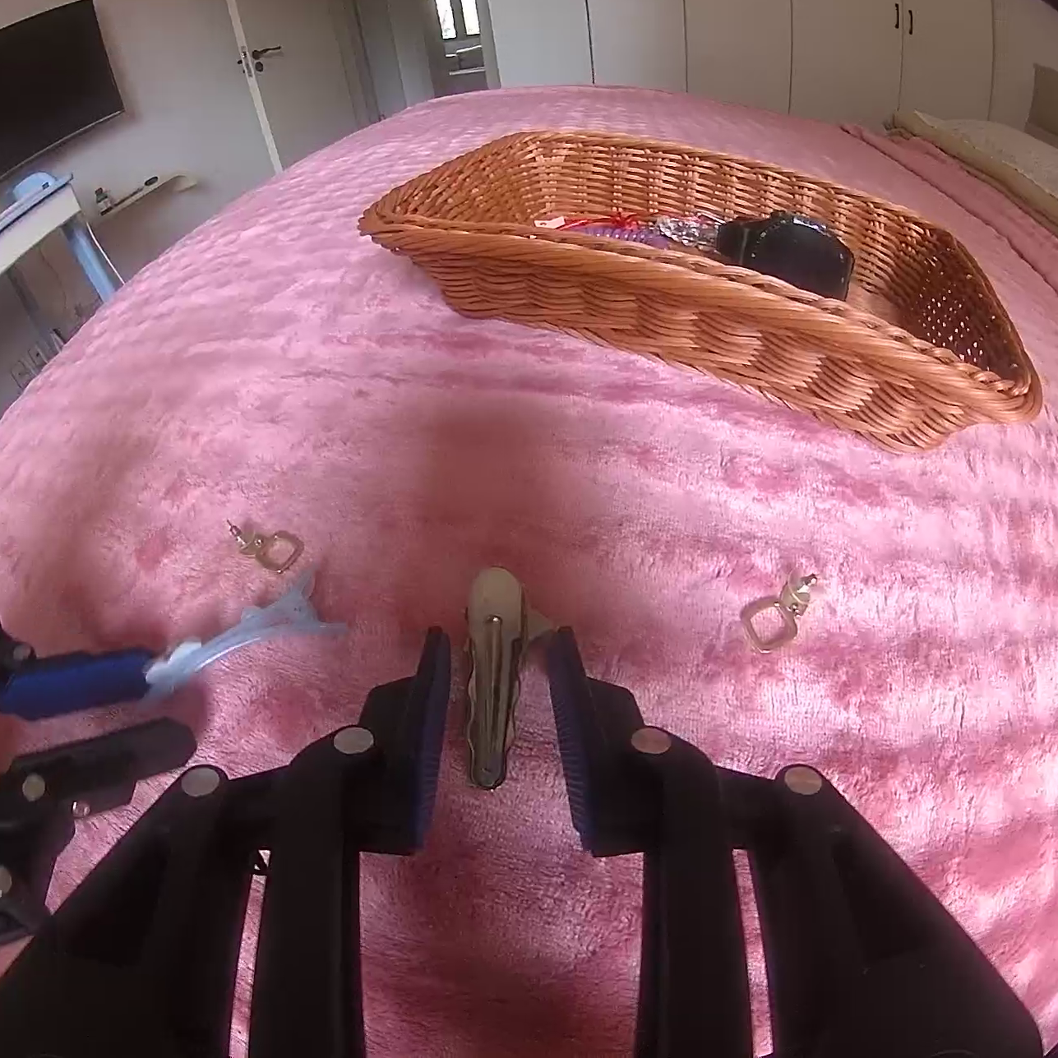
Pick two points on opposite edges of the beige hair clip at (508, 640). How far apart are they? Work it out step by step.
Actual span ~ 4.7 cm
Edges: (508, 756), (509, 571)
Span in the image = sqrt((509 - 508)**2 + (756 - 571)**2) = 185 px
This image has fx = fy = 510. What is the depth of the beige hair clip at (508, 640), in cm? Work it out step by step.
Distance = focal length * actual span / span in the image = 510 * 4.7 / 185 = 13.0 cm
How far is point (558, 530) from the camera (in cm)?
14.9
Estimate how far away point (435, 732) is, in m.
0.089
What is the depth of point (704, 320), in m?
0.156
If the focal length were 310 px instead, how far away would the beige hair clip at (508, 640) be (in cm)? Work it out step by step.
Distance = focal length * actual span / span in the image = 310 * 4.7 / 185 = 7.9 cm
